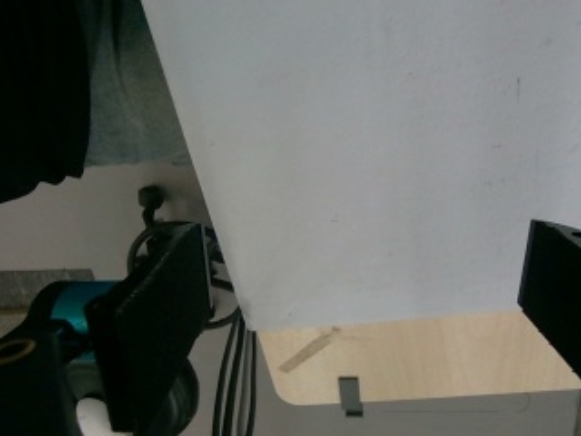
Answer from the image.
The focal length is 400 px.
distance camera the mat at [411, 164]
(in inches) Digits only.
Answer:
11
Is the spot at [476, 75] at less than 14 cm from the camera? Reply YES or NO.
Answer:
NO
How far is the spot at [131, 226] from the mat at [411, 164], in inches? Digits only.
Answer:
44
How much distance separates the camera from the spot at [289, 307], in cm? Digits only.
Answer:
36
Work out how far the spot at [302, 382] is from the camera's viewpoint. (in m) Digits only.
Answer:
0.43
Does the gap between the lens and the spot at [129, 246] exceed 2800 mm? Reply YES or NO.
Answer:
NO
